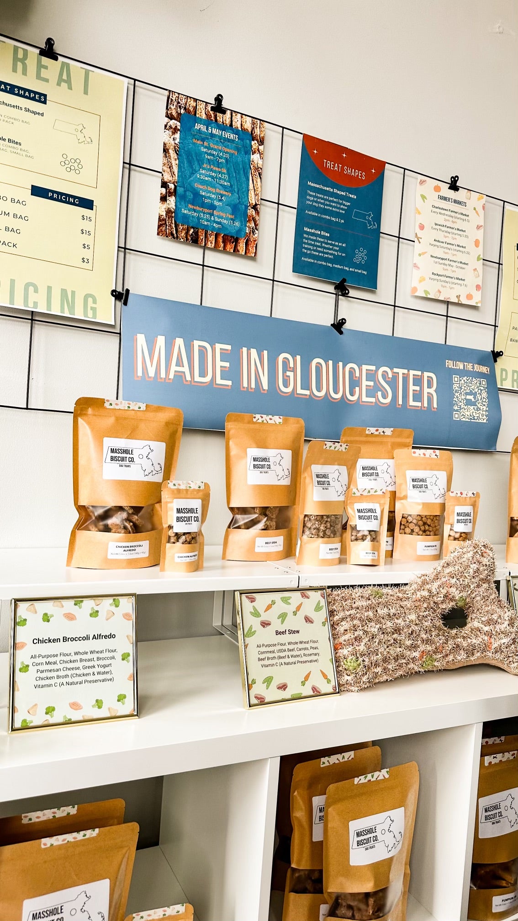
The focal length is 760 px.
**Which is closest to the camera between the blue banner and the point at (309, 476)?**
the point at (309, 476)

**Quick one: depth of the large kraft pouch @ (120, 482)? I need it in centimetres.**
104.1 cm

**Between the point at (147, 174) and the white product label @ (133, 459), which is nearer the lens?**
the white product label @ (133, 459)

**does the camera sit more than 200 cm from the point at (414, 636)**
no

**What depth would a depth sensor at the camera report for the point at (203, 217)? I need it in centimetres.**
129.7 cm

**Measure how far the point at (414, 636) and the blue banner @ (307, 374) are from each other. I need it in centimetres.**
50.9 cm

